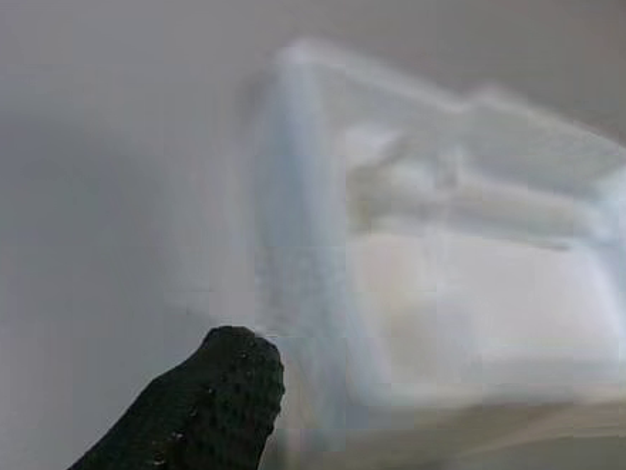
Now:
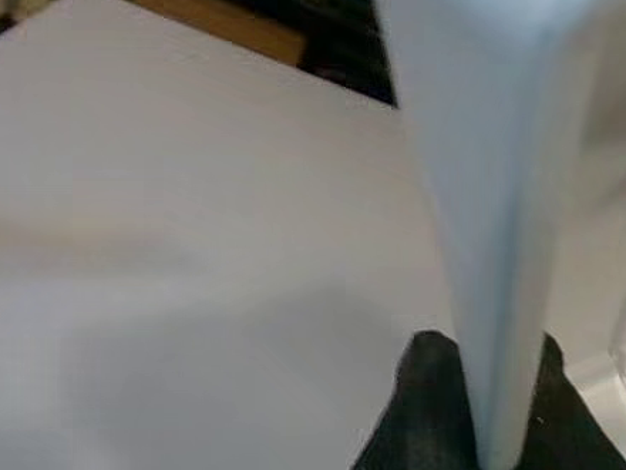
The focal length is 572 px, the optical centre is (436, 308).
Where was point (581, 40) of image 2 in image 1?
moved
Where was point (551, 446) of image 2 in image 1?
on the gripper
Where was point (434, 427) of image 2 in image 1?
on the gripper
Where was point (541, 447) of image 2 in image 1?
on the gripper
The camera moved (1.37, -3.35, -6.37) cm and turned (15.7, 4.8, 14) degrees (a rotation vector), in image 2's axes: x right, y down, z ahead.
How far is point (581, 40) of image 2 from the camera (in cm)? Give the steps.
Same point in image 1: it moved, so can't triangulate
Estimated depth: about 5.8 cm
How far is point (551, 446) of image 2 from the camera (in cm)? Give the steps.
Same point in image 1: it moves with the camera, so can't triangulate
Estimated depth: about 6.3 cm
